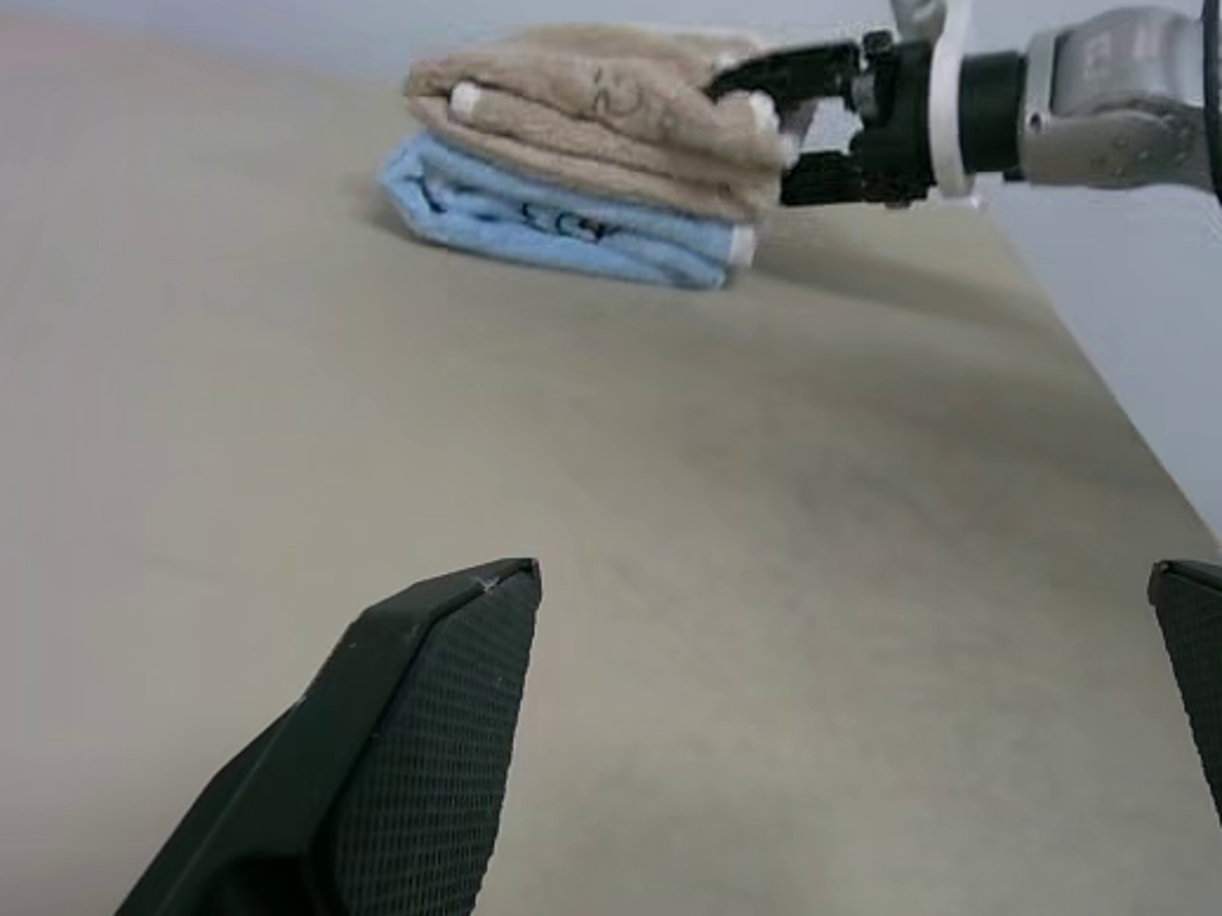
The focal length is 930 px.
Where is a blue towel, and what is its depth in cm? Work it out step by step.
Pixel: (462, 203)
Endpoints: (385, 174), (726, 274)
Span in the image = √((726 − 385)² + (274 − 174)²) = 355 px
Physical span ≈ 15.7 cm
Depth = focal length × physical span ÷ span in the image = 930 × 15.7 ÷ 355 = 41.1 cm
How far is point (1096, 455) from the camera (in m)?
0.354
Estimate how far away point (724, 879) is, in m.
0.162
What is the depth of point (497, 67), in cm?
38.4
